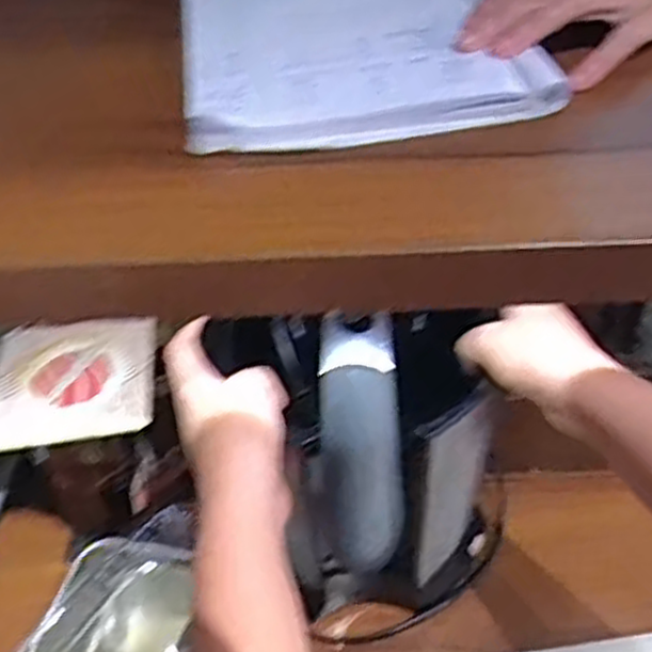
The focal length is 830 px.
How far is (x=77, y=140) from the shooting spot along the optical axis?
1.420ft

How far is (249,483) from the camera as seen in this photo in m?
0.40

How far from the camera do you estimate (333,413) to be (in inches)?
17.13

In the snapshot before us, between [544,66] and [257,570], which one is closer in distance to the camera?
[257,570]

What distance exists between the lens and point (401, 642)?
1.855 ft

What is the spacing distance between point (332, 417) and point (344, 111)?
0.516ft

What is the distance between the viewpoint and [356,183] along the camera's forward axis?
381 millimetres

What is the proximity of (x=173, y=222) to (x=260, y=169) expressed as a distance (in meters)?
0.05

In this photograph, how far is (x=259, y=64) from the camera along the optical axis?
45.7 cm

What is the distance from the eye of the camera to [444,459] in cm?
61.4

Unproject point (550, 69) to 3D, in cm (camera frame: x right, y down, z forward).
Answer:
(11.6, -13.3, 42.1)

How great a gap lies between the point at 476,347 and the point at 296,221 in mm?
136

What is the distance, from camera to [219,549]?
0.38m

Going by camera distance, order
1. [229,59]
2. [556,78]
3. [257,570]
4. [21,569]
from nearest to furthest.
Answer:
[257,570]
[556,78]
[229,59]
[21,569]

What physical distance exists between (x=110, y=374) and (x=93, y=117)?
0.17m

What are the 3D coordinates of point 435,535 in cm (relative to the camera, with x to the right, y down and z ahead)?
(8.0, 15.2, 60.8)

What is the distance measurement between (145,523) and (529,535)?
0.943 ft

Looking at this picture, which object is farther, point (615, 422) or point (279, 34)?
point (279, 34)

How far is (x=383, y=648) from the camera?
1.842 feet

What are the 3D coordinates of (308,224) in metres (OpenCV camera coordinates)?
(-0.008, -0.045, 0.369)

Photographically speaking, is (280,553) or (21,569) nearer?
(280,553)

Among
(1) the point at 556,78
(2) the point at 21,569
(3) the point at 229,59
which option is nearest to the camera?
(1) the point at 556,78

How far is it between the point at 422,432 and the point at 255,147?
0.548 feet
